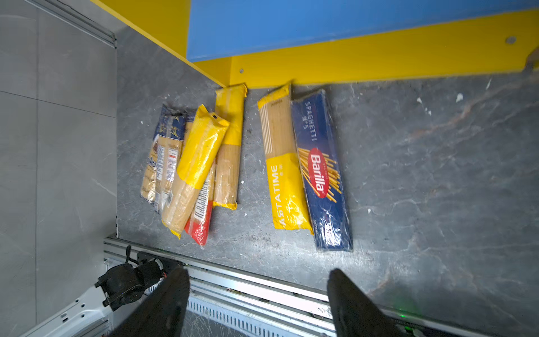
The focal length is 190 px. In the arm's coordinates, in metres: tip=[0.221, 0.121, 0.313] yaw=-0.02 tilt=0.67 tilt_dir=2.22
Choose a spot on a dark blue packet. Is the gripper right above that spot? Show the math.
Dark blue packet: at (311, 120)
Going straight down, the gripper lands at: (322, 205)
Offset right in the picture ≈ -0.018 m
Offset up in the picture ≈ 0.144 m
Picture right, in the arm's axes = (cos(yaw), sin(yaw)) = (cos(-0.02), sin(-0.02)) = (1.000, -0.020)
Picture up, in the arm's axes = (-sin(yaw), cos(yaw)) = (0.020, 1.000)
Move = offset right · picture right + offset up · picture up = -0.018 · (1.000, -0.020) + 0.144 · (0.020, 1.000) = (-0.015, 0.144) m
New position = tip + move = (0.221, 0.121) + (-0.015, 0.144) = (0.206, 0.265) m
Length of the move = √((-0.015)² + 0.144²) = 0.145 m
Lined up (within 0.02 m)? 0.145 ≥ 0.02, so no
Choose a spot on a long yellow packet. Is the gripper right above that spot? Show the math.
Long yellow packet: at (210, 127)
Going straight down, the gripper lands at: (322, 205)
Offset right in the picture ≈ -0.221 m
Offset up in the picture ≈ 0.147 m
Picture right, in the arm's axes = (cos(yaw), sin(yaw)) = (cos(-0.02), sin(-0.02)) = (1.000, -0.020)
Picture up, in the arm's axes = (-sin(yaw), cos(yaw)) = (0.020, 1.000)
Move = offset right · picture right + offset up · picture up = -0.221 · (1.000, -0.020) + 0.147 · (0.020, 1.000) = (-0.218, 0.151) m
New position = tip + move = (0.221, 0.121) + (-0.218, 0.151) = (0.003, 0.272) m
Length of the move = √((-0.218)² + 0.151²) = 0.265 m
Lined up (within 0.02 m)? 0.265 ≥ 0.02, so no
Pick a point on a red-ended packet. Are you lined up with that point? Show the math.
Red-ended packet: at (197, 227)
Going straight down, the gripper lands at: (322, 205)
Offset right in the picture ≈ -0.291 m
Offset up in the picture ≈ -0.067 m
Picture right, in the arm's axes = (cos(yaw), sin(yaw)) = (cos(-0.02), sin(-0.02)) = (1.000, -0.020)
Picture up, in the arm's axes = (-sin(yaw), cos(yaw)) = (0.020, 1.000)
Move = offset right · picture right + offset up · picture up = -0.291 · (1.000, -0.020) + (-0.067) · (0.020, 1.000) = (-0.292, -0.061) m
New position = tip + move = (0.221, 0.121) + (-0.292, -0.061) = (-0.071, 0.060) m
Length of the move = √((-0.292)² + (-0.061)²) = 0.298 m
Lined up (within 0.02 m)? 0.298 ≥ 0.02, so no
